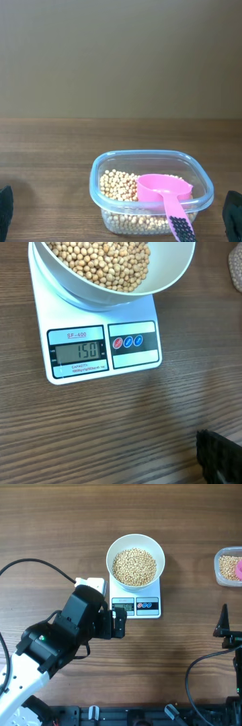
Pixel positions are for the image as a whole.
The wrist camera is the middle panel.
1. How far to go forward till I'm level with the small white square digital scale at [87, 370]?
About 156 millimeters.
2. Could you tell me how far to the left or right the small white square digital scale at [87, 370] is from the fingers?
16 millimeters left to line up with the small white square digital scale at [87, 370].
